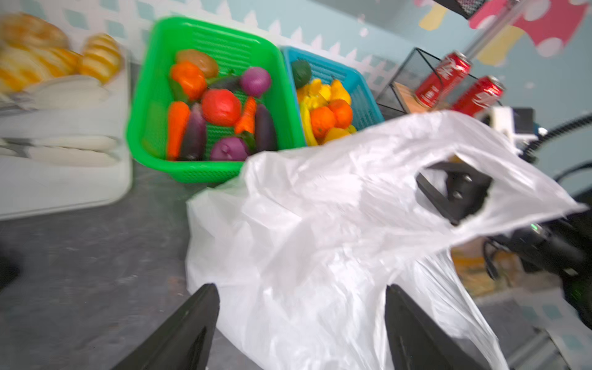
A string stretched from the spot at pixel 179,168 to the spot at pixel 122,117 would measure 21.6 centimetres.
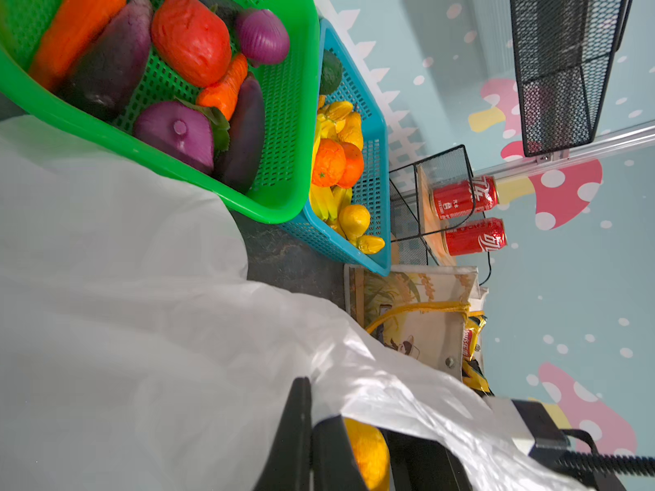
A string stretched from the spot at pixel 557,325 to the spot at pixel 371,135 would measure 58.4 centimetres.
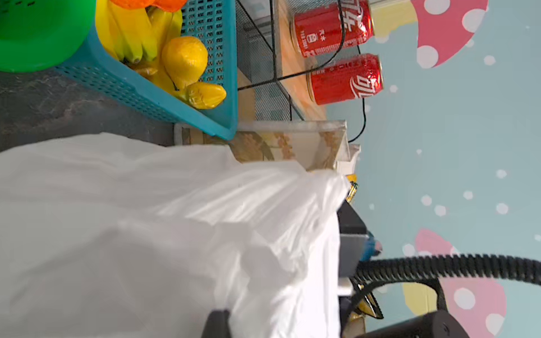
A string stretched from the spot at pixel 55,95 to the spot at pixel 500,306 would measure 75.0 centimetres.
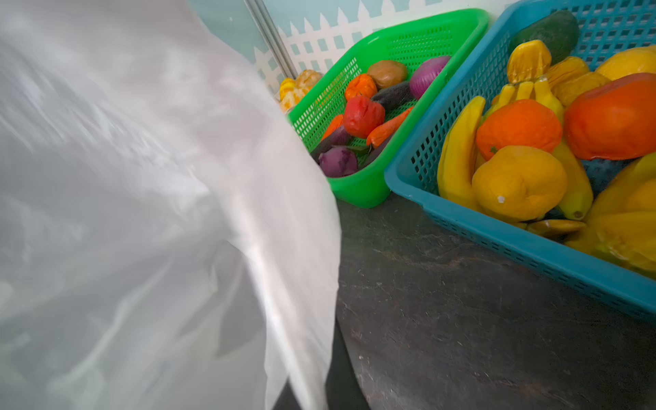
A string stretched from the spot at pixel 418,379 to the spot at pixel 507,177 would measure 19.9 centimetres.
